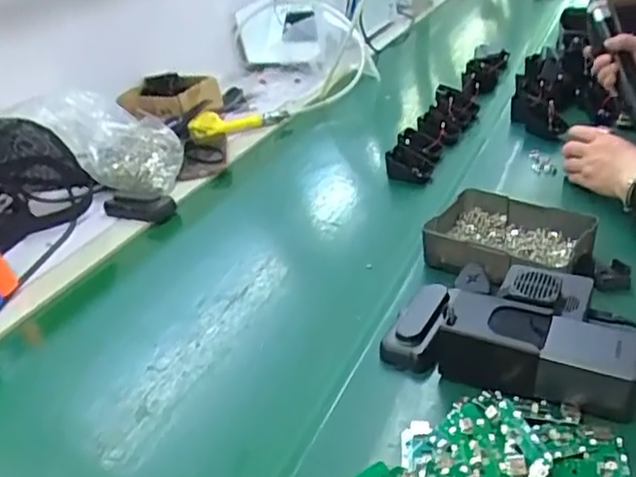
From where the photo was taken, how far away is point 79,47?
1487 mm

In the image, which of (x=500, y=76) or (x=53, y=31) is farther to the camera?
(x=53, y=31)

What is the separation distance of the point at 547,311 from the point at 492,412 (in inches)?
4.18

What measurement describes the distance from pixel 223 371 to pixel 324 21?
1.001 m

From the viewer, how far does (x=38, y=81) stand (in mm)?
1522

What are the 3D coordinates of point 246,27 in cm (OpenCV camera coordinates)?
(-16.6, -50.1, 147.9)

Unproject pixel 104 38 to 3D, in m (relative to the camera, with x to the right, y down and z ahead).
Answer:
(-0.487, -0.459, 1.466)

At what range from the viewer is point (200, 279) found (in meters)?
0.747

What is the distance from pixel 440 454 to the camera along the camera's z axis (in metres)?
0.445

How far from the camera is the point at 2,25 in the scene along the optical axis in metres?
1.466

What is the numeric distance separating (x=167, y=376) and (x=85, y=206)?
434 mm

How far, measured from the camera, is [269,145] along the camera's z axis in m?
1.239

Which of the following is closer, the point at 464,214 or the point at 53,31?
the point at 464,214

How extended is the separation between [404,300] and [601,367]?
213 mm

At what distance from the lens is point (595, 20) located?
36.38 inches

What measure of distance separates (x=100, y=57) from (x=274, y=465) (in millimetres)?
1243

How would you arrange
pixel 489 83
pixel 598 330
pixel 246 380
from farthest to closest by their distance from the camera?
1. pixel 489 83
2. pixel 246 380
3. pixel 598 330

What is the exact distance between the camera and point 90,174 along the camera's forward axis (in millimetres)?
1006

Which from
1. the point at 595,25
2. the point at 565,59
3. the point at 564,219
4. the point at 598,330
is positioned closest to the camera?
the point at 598,330

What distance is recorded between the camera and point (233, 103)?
4.176 ft

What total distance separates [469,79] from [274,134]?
1.286 feet

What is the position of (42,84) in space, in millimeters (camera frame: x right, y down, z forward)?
(-648, -363, 1521)

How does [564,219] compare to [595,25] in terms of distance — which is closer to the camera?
[564,219]
